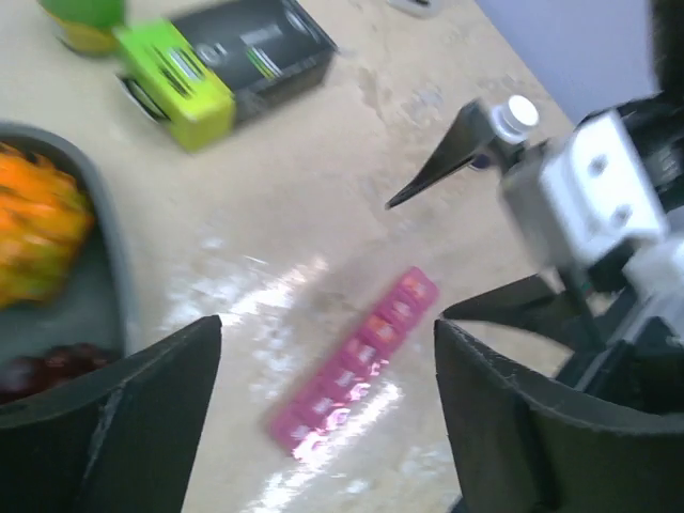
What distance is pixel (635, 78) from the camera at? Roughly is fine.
58 centimeters
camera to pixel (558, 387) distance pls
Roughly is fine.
9 centimeters
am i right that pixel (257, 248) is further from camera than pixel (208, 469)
yep
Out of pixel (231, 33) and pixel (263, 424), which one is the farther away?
pixel (231, 33)
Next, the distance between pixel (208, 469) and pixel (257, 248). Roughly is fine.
18 centimeters
